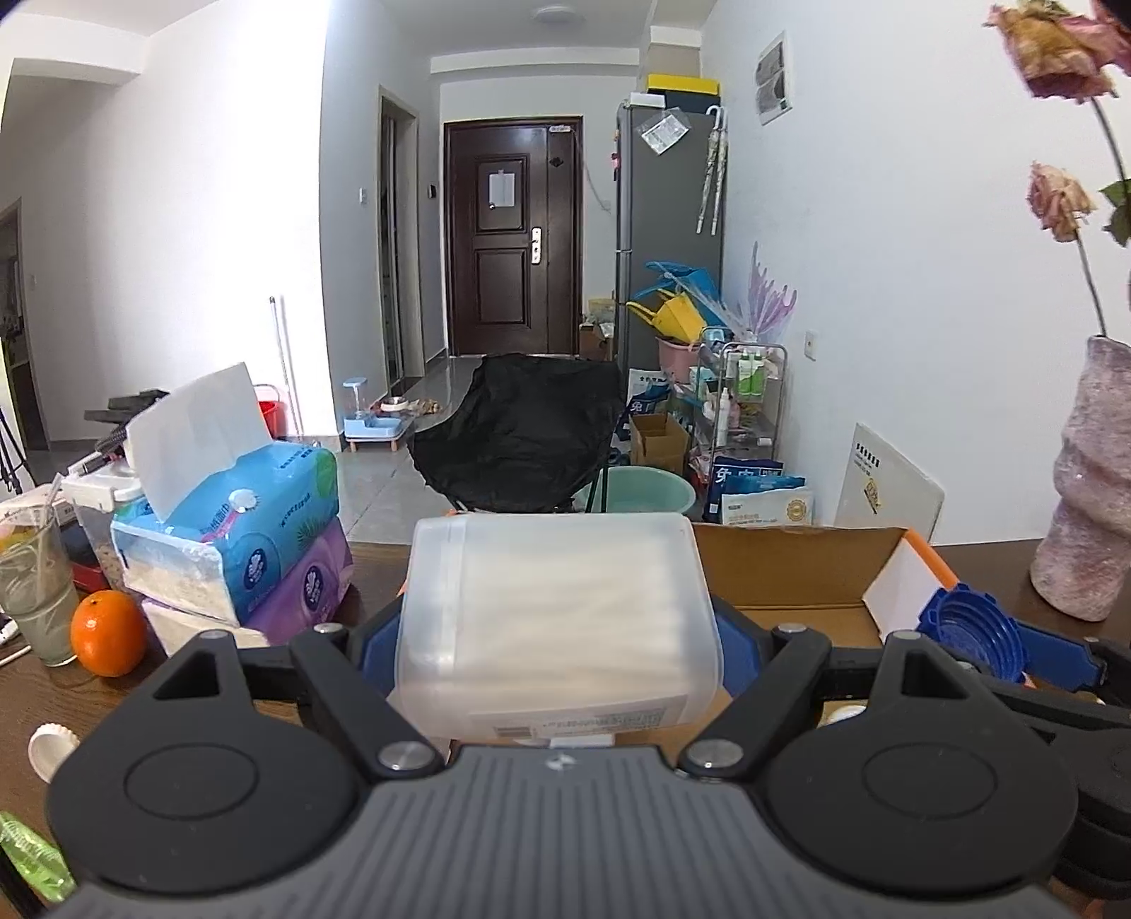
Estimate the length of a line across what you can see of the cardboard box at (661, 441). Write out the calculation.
Real size ≈ 23.5 cm
Edge pixels: (631, 435), (688, 448)
Size in pixels = sqrt((688 - 631)^2 + (448 - 435)^2) = 58 px
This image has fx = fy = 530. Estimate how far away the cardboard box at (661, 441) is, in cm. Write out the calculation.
Distance = focal length * real size / size in pixels = 530 * 23.5 / 58 = 214.7 cm
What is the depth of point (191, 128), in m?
1.827
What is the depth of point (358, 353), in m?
2.811
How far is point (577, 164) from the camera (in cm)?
390.4
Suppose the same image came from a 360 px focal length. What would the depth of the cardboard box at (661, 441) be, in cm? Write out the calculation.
Distance = focal length * real size / size in pixels = 360 * 23.5 / 58 = 145.9 cm
